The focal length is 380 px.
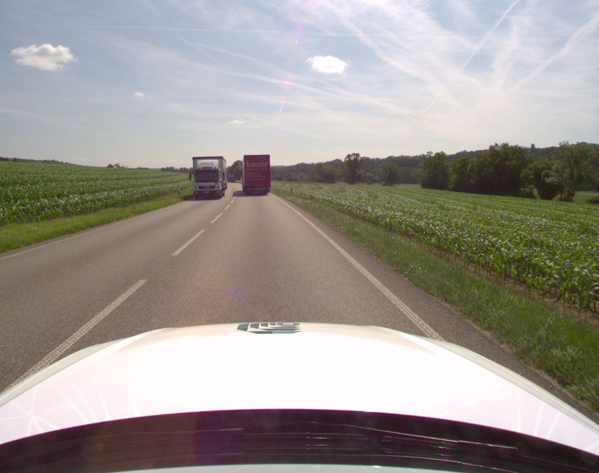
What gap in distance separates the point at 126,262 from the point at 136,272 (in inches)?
38.1

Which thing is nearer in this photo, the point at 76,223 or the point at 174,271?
the point at 174,271

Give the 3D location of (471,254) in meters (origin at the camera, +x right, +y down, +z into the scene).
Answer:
(4.24, 0.37, 10.26)

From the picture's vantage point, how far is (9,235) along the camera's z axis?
33.8ft

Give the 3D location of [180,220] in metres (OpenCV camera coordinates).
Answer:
(-4.80, -0.63, 14.78)

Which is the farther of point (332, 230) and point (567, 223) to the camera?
point (567, 223)

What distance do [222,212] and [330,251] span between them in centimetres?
1063

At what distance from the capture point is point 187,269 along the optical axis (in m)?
6.56

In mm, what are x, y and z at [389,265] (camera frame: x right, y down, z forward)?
(1493, 467, 6919)

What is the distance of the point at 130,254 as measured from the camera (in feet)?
26.1

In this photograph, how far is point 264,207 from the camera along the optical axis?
2063 cm

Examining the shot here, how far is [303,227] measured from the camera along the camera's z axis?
40.1 ft

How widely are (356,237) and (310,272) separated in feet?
12.3

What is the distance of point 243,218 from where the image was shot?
15.0m

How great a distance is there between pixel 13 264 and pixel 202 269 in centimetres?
384

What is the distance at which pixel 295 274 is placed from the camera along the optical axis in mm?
6300

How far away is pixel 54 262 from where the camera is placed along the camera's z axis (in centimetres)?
712

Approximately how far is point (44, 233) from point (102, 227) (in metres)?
2.52

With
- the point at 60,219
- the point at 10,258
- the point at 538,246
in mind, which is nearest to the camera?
the point at 10,258

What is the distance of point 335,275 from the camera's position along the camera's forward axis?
6200mm

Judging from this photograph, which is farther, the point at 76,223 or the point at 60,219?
the point at 60,219

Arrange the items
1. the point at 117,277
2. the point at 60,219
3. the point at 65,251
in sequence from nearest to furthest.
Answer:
the point at 117,277 < the point at 65,251 < the point at 60,219

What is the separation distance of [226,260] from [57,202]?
1524 centimetres
